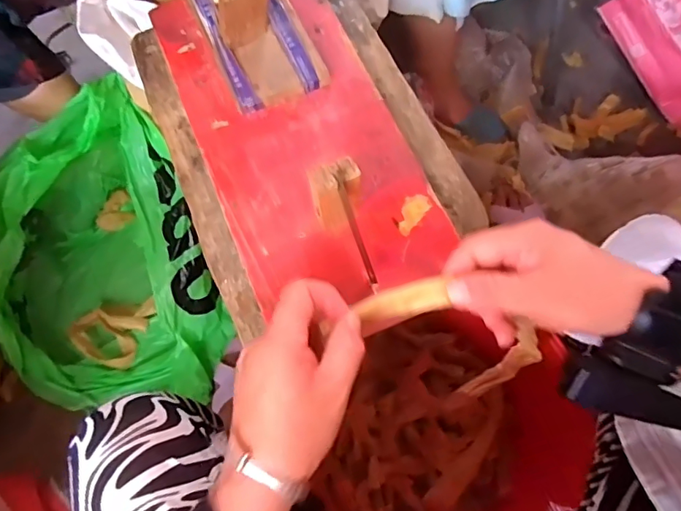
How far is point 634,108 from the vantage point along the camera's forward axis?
0.928 meters

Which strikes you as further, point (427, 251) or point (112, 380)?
point (112, 380)

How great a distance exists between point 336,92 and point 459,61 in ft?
1.643

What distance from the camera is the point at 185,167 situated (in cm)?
43.8

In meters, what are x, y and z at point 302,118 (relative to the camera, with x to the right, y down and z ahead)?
(-0.034, -0.123, 0.439)

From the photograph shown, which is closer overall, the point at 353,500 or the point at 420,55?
the point at 353,500

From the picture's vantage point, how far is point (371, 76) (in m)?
0.462

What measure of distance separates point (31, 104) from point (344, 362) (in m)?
0.656

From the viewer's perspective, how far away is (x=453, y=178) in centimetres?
43.5

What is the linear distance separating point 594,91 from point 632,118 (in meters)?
0.092

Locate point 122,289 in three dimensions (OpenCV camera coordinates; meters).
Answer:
(-0.390, 0.058, 0.880)

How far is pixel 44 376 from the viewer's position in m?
0.773

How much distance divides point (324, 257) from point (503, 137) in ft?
2.020

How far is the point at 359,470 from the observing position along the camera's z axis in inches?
23.34

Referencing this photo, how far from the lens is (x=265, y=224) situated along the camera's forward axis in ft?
1.353

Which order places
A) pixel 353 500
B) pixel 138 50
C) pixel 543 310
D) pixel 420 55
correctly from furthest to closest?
pixel 420 55, pixel 353 500, pixel 138 50, pixel 543 310

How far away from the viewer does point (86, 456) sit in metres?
0.355

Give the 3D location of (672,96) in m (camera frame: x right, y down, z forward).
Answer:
(0.593, -0.286, 0.898)

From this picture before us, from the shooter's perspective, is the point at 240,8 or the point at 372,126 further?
the point at 372,126

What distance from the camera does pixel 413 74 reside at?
78.8 cm

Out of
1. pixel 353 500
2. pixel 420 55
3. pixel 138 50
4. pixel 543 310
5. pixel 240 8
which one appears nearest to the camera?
pixel 543 310

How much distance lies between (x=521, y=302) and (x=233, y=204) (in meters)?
0.238

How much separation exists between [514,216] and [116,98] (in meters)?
0.647
